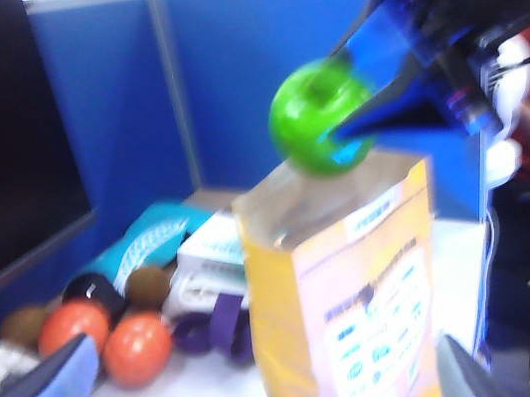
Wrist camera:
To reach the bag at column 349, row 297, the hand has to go right.
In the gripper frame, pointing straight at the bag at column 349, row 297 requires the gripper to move down.
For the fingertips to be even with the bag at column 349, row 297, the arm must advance 0.169 m.
